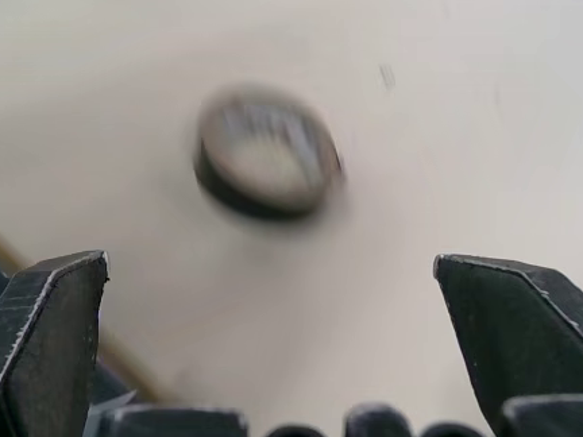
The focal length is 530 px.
The distance from the camera to the surface at [4, 333] comes out to 6.1 centimeters.
Measured in 3D, the distance from the surface at [161, 394] to the surface at [277, 104] is 12.5 centimeters.
In this photo, of the surface at [42, 358] and the surface at [455, 274], the more distant one is the surface at [455, 274].
Of the two, the surface at [277, 104] and the surface at [342, 227], the farther is the surface at [277, 104].
The estimated depth of the surface at [161, 394] from the camera is 11.6 centimeters.
Going straight from the surface at [455, 274] to the surface at [42, 358] covers 6.9 centimeters.
In this image, the depth of the surface at [489, 304] is roughly 8.7 centimeters.
Straight-line distance, the surface at [4, 333] to the surface at [342, 227]: 12.8 centimeters.
